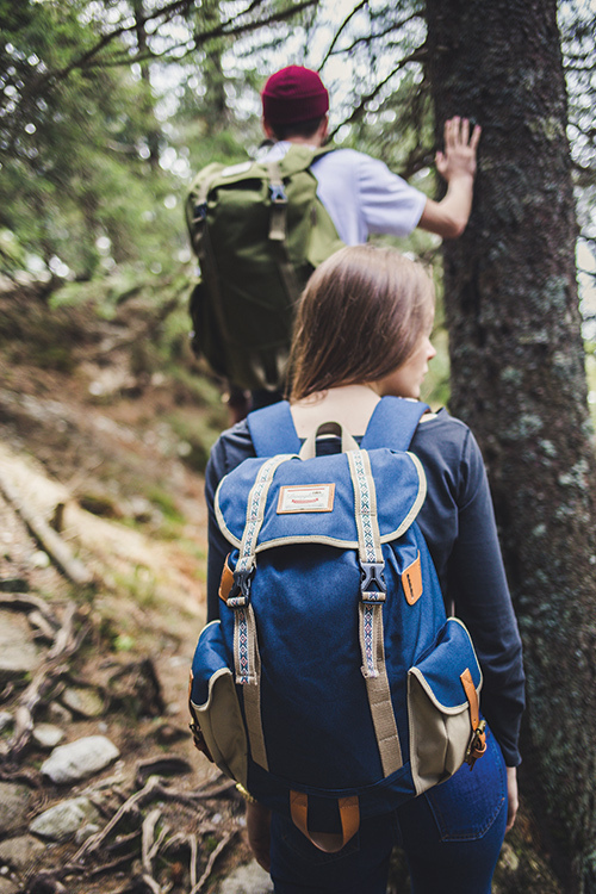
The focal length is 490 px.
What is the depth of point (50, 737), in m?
2.43
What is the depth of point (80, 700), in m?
2.69
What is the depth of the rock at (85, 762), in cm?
235.5
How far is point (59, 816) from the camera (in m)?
2.08
